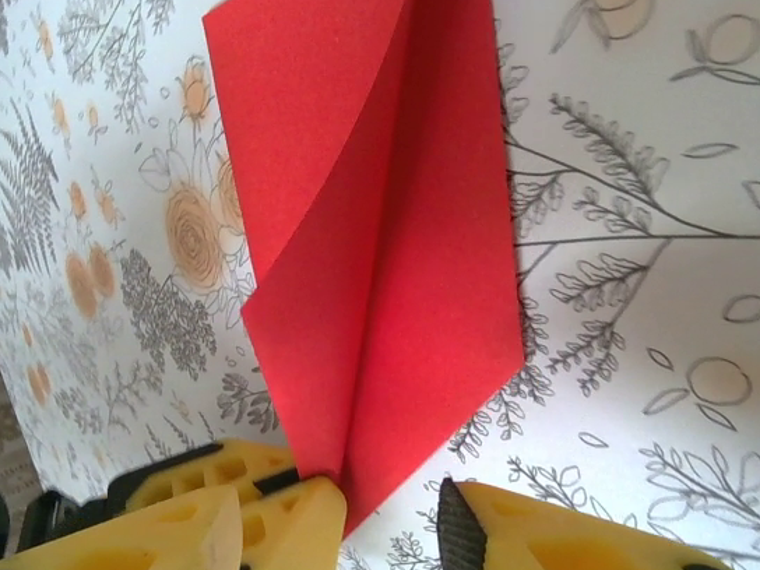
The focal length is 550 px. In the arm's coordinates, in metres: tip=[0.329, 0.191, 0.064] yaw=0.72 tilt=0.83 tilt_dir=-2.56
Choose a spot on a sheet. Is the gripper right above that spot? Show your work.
Sheet: at (375, 243)
Going straight down, the gripper lands at: (506, 400)
Offset right in the image ≈ -0.035 m
Offset up in the image ≈ 0.033 m
Image right, in the arm's axes = (cos(yaw), sin(yaw)) = (cos(0.72), sin(0.72)) = (0.752, 0.659)
Image up, in the arm's axes = (-sin(yaw), cos(yaw)) = (-0.659, 0.752)
Move = offset right × image right + offset up × image up = -0.035 × (0.752, 0.659) + 0.033 × (-0.659, 0.752) = (-0.048, 0.002) m
New position = tip + move = (0.329, 0.191) + (-0.048, 0.002) = (0.281, 0.193) m
Distance to move = √((-0.048)² + 0.002²) = 0.048 m
Lined up (within 0.02 m)? 0.048 ≥ 0.02, so no
